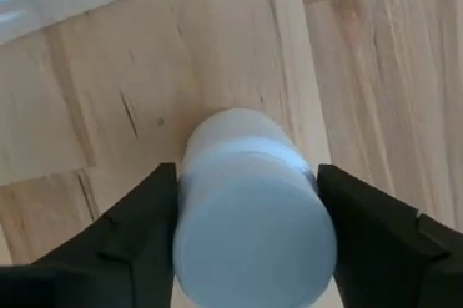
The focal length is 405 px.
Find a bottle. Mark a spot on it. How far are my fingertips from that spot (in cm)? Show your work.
Where the fingertips would meet: at (253, 179), depth ~ 10.9 cm
Bottle: at (255, 211), depth ~ 8.1 cm
Forward = object depth - fingertip depth = 8.1 - 10.9 = -2.8 cm
Right of the fingertips ~ -0.2 cm
Down from the fingertips ~ 0.2 cm
Distance = sqrt(forward**2 + right**2 + down**2) = sqrt((-2.8)**2 + (-0.2)**2 + 0.2**2) = 2.8 cm
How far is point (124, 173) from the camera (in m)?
0.152
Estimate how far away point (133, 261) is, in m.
0.061
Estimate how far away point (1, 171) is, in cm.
15.2
